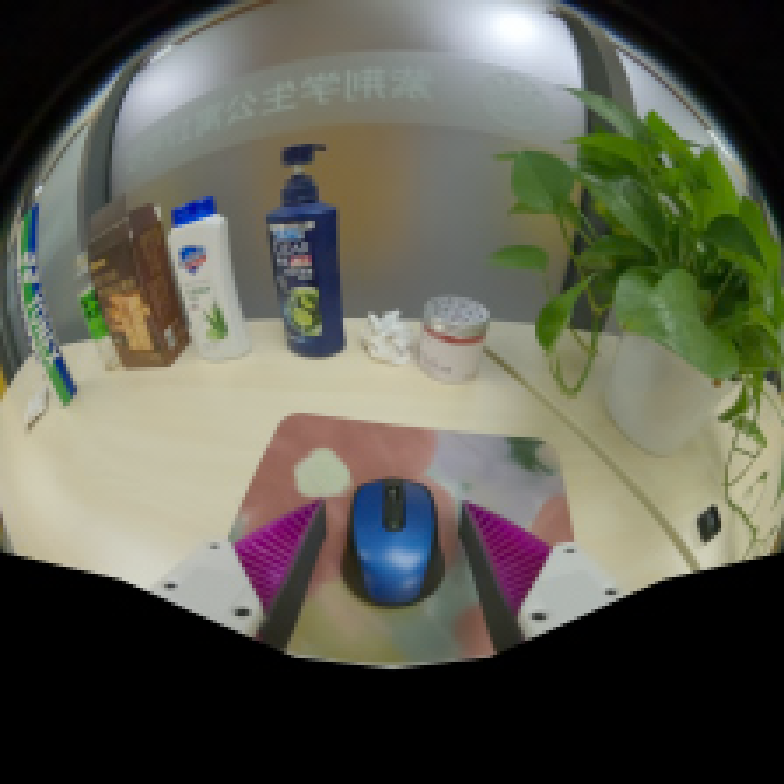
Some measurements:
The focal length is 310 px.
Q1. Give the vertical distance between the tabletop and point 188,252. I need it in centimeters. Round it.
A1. 15 cm

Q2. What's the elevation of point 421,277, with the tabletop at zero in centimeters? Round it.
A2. 3 cm

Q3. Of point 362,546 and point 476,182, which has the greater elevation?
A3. Point 476,182

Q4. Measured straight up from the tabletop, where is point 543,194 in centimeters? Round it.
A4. 21 cm

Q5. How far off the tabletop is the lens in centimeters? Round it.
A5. 21 cm

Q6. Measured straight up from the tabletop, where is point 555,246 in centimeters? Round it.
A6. 12 cm

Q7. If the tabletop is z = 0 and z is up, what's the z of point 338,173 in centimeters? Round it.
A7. 20 cm

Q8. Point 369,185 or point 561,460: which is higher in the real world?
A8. Point 369,185

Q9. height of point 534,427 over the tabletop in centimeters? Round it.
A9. 0 cm

